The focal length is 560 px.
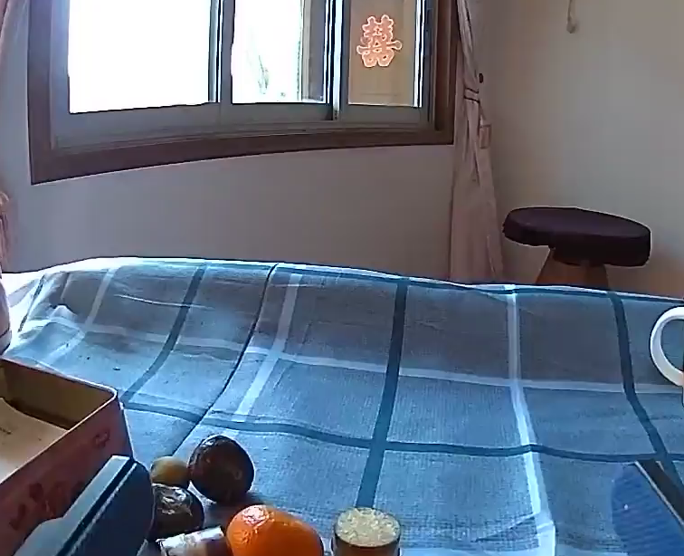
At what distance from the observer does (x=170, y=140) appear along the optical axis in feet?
4.711

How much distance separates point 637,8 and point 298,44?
1540mm

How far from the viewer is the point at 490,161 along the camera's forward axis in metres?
2.670

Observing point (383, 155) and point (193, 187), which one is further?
point (383, 155)

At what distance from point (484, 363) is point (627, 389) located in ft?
0.432

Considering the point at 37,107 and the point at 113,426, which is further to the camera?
the point at 37,107

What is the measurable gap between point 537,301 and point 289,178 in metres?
1.399

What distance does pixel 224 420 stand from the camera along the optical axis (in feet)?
1.308

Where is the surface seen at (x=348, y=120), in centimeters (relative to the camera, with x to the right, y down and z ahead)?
(2.1, -59.6, 205.6)

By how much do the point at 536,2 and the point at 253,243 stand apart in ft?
5.988

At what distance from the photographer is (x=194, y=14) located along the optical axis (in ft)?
4.940

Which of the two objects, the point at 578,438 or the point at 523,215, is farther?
the point at 523,215

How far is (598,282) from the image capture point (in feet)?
6.779

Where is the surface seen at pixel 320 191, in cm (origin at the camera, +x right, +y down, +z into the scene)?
(-7.6, -30.2, 193.1)

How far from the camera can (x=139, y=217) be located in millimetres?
1411

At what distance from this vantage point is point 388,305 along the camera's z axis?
517 mm

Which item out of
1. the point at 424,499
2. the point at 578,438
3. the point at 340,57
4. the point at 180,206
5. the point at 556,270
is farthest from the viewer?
the point at 556,270

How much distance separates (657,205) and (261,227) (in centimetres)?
173.6

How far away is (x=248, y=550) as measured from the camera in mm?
231

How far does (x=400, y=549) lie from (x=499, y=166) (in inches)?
102.58

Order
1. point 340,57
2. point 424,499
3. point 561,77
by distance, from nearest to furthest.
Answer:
point 424,499 → point 340,57 → point 561,77

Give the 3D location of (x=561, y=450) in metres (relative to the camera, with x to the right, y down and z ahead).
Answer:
(0.153, 0.120, 0.354)

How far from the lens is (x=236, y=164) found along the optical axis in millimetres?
1629
